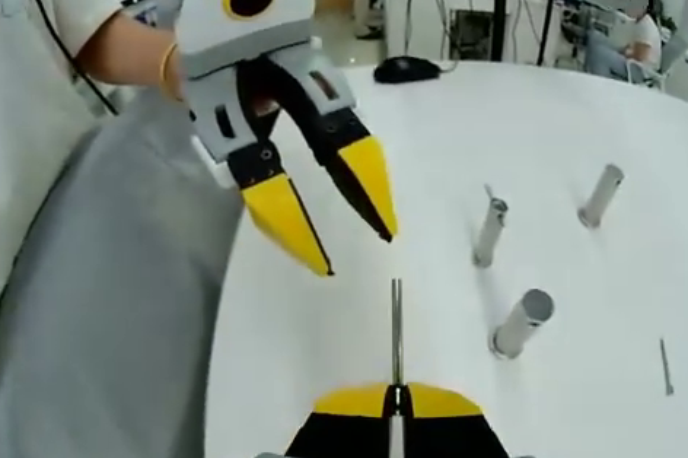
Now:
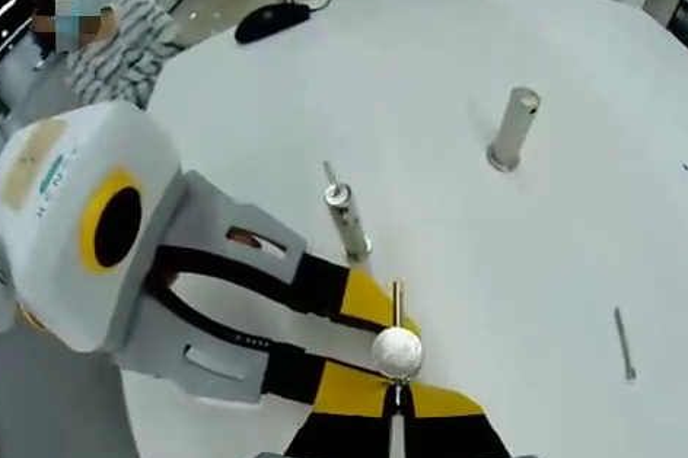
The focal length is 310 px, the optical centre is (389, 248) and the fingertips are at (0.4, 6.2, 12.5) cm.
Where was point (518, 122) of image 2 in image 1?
[606, 190]
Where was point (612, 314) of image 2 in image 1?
[658, 343]
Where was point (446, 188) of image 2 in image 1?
[548, 232]
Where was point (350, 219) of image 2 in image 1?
[501, 225]
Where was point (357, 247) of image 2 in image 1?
[488, 253]
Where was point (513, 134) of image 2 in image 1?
[601, 199]
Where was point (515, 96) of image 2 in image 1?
[607, 170]
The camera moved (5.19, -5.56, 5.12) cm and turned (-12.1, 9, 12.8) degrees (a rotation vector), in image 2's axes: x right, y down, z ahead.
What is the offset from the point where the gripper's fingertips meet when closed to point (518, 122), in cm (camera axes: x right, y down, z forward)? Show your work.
Same point in image 1: (606, 190)
Lens distortion: too large to triangulate
Estimated depth ≈ 17.3 cm
Right of the camera ≈ 8.2 cm
Down from the camera ≈ -8.0 cm
From the fingertips = (right, down, depth) - fingertips = (8.2, -8.0, 17.3) - (0.4, 6.2, 12.5) = (7.8, -14.2, 4.8) cm
Between the fingers? no
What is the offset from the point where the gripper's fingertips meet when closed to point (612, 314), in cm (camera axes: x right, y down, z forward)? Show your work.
Same point in image 1: (658, 343)
Lens distortion: noticeable, but triangulation still works here
With the camera's turn undone = (658, 343) rotated by (12.1, -9, -12.8) degrees = (584, 221)
Disparity in y = 221 - 314 = -93 px
Pixels from centre = 221 - 248 = -27 px
Depth = (focal length · move down - pixels from centre · move ahead) / disparity = (310 · (-5.56) - (-27) · 5.12) / (-93) = (-1723.6 - (-138.24)) / (-93) = -1585.36 / (-93) = 17.0 cm
Right of the camera ≈ 15.4 cm
Down from the camera ≈ 4.5 cm
From the fingertips = (right, down, depth) - fingertips = (15.4, 4.5, 17.0) - (0.4, 6.2, 12.5) = (15.0, -1.7, 4.5) cm
Between the fingers? no
